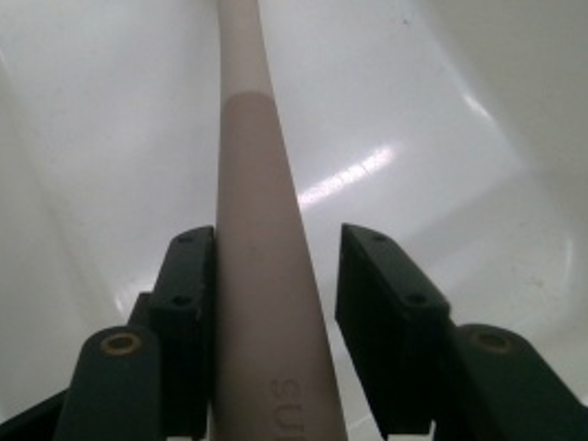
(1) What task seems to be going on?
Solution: Gripping a long beige-brown object
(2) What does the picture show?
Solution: A long beige-brown object with raised or engraved lettering lies between two dark gripper fingers, above a glossy white surface.
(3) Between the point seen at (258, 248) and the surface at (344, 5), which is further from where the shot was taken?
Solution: Of the surface at (344, 5) and the point seen at (258, 248), the one farther from the camera is the surface at (344, 5).
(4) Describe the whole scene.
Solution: A smooth, beige-brown handle-like object runs from the bottom of the view to the top, narrowing as it goes. Two dark gripper fingers sit on either side of it. Behind them is a shiny white surface with a bright streak of reflected light.
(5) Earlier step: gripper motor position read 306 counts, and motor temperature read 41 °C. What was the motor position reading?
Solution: 306 counts
